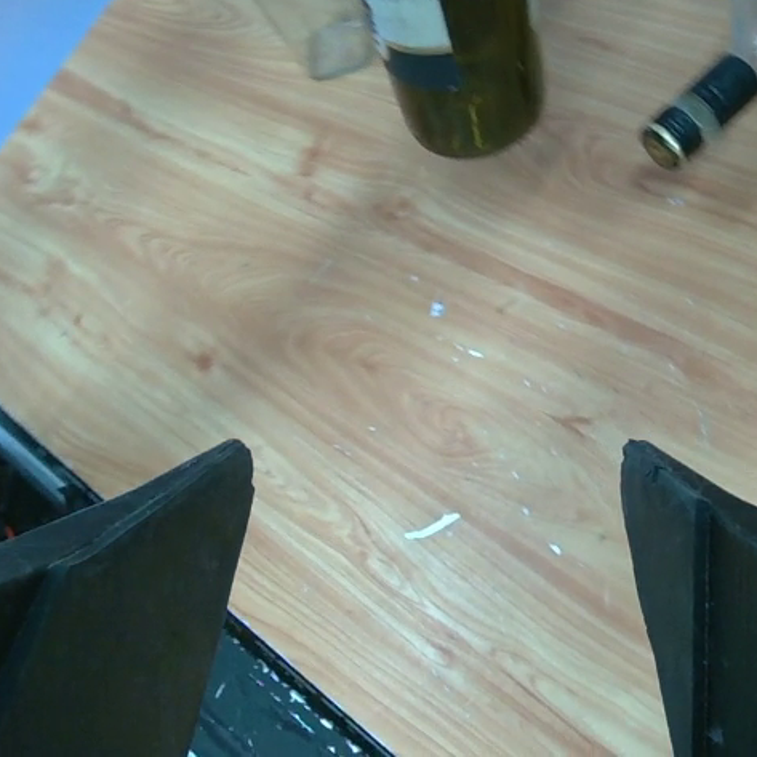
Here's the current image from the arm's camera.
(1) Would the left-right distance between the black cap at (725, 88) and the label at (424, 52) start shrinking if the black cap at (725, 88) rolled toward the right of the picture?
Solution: No
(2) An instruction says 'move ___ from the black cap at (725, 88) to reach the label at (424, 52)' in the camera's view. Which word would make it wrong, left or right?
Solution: Right
